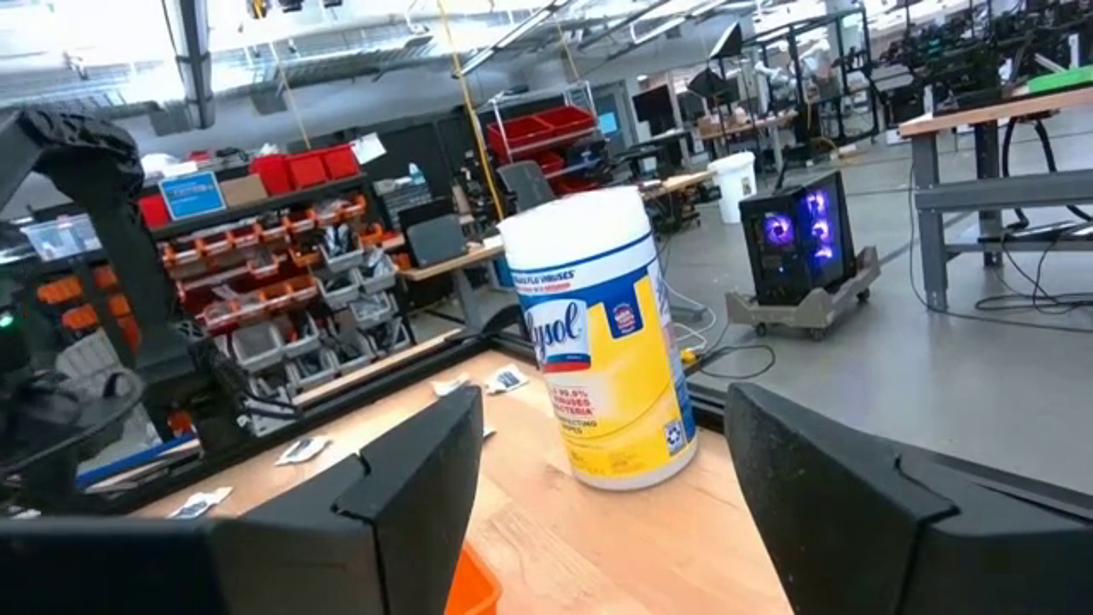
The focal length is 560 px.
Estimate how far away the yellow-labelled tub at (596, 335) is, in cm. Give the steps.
Physical size ≈ 10.0 cm
Opposite edges: (538, 362), (671, 322)
Size in the image = √((671 − 538)² + (362 − 322)²) = 139 px
Depth = focal length × physical size / size in the image = 560 × 10.0 / 139 = 40.3 cm
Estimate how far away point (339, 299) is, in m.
2.45
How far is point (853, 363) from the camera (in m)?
2.09
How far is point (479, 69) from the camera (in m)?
5.03
